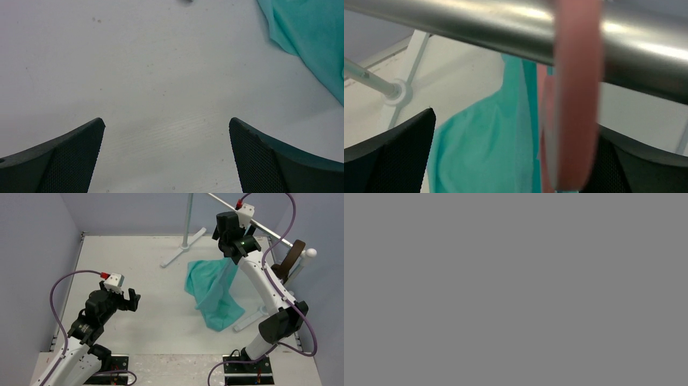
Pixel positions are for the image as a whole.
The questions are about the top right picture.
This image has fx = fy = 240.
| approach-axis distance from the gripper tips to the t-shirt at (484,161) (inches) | 3.5 |
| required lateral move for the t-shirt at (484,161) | left |
